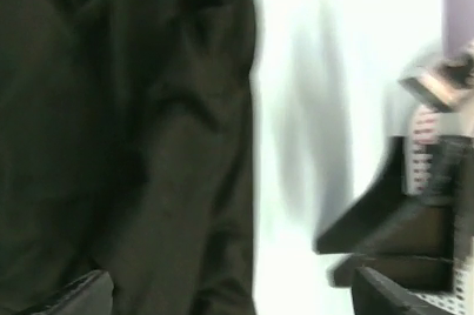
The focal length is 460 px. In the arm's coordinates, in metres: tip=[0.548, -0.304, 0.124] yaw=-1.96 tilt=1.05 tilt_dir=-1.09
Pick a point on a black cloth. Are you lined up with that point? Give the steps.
Black cloth: at (55, 138)
Going straight down, the gripper lands at: (80, 242)
Error right in the picture ≈ -0.012 m
Error up in the picture ≈ 0.047 m
Picture right, in the arm's axes = (cos(yaw), sin(yaw)) = (cos(-1.96), sin(-1.96)) = (-0.379, -0.925)
Picture up, in the arm's axes = (-sin(yaw), cos(yaw)) = (0.925, -0.379)
Move = error right * picture right + error up * picture up = -0.012 * (-0.379, -0.925) + 0.047 * (0.925, -0.379) = (0.048, -0.007) m
Target = tip + move = (0.548, -0.304) + (0.048, -0.007) = (0.596, -0.311) m
Length of the move = sqrt(0.048^2 + (-0.007)^2) = 0.049 m
Lined up (within 0.02 m)? 0.049 >= 0.02, so no
